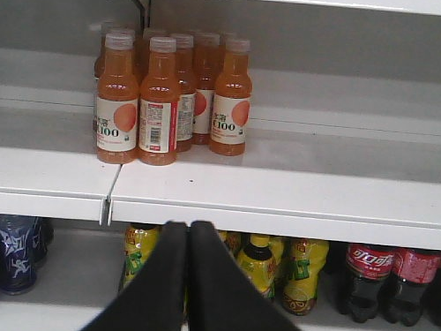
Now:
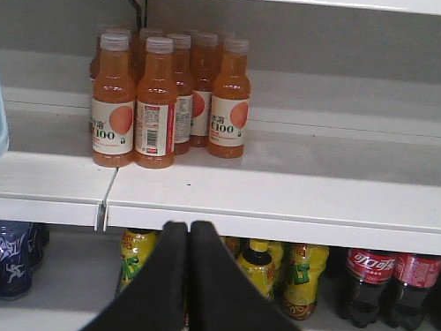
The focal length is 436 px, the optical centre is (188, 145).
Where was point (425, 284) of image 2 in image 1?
[423, 280]
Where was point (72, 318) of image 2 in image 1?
[76, 313]
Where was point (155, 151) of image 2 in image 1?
[158, 148]
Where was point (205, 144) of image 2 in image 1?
[207, 141]
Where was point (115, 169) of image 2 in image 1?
[118, 165]
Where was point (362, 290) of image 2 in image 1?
[361, 286]
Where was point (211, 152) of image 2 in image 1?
[213, 149]
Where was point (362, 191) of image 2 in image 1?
[361, 187]
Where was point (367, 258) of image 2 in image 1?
[366, 254]
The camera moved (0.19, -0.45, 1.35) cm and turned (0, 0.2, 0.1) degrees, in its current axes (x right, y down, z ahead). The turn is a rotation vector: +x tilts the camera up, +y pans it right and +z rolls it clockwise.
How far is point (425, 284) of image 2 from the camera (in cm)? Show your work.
Match in image 1: (423, 280)
Lens distortion: small
Without the rotation = (423, 280) rotated by (0, -0.2, -0.1) degrees = (421, 279)
Disparity in y = 279 − 284 = -5 px, too small to triangulate
Estimated depth ≈ 77.2 cm
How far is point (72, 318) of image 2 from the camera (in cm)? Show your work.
Match in image 1: (76, 313)
Lens distortion: small
Without the rotation = (76, 313) rotated by (0, -0.2, -0.1) degrees = (75, 313)
Disparity in y = 313 − 318 = -5 px, too small to triangulate
Estimated depth ≈ 78.3 cm
